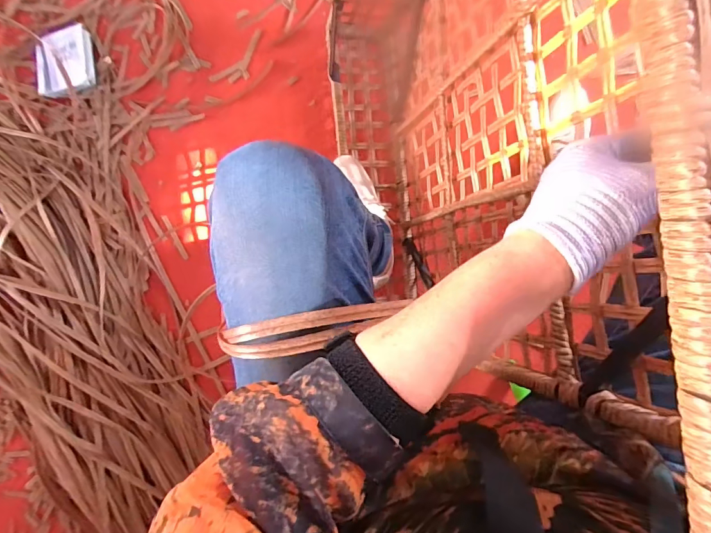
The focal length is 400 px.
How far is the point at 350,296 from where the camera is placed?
32.1 centimetres

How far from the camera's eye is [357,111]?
0.84m

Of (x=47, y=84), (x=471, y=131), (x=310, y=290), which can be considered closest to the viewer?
(x=310, y=290)

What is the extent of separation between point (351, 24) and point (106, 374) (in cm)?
91.3

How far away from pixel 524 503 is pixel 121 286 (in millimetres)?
893

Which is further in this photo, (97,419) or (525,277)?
(97,419)

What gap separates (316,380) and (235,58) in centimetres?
83.3

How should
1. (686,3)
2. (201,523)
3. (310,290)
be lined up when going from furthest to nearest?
1. (310,290)
2. (201,523)
3. (686,3)

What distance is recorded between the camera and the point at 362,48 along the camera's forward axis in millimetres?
840

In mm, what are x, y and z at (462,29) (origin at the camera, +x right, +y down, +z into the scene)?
(154, -340, 566)

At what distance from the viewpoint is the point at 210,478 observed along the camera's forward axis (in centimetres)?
21.3

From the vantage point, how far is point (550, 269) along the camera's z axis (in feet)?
0.71

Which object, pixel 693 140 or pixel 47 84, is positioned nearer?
pixel 693 140

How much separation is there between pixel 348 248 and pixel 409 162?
0.52 m

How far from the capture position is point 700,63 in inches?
6.22

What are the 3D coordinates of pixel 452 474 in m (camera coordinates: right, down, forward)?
(0.075, 0.162, 0.307)

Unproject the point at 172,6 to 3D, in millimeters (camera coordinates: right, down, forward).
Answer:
(-399, -569, 863)

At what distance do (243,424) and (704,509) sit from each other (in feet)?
0.71

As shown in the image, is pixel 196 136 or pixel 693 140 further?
pixel 196 136

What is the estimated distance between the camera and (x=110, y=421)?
0.87 meters

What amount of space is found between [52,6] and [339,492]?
3.781ft

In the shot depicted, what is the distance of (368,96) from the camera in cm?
82.8

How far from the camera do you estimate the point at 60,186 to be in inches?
34.67
